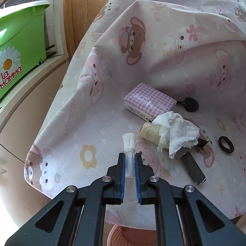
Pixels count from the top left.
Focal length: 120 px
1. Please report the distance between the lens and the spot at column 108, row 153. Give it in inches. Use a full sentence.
The spot at column 108, row 153 appears at a camera distance of 6.0 in.
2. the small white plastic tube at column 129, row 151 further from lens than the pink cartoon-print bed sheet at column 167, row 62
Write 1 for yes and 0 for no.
0
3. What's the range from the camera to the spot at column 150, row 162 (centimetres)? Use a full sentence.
Along the camera's viewing axis, the spot at column 150, row 162 is 14.3 cm out.
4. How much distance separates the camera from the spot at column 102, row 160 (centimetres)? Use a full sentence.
The camera is separated from the spot at column 102, row 160 by 14.5 cm.
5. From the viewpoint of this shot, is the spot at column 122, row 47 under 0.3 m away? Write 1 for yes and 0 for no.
1
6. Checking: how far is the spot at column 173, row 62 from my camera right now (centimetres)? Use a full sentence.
The range from the camera to the spot at column 173, row 62 is 17.7 cm.
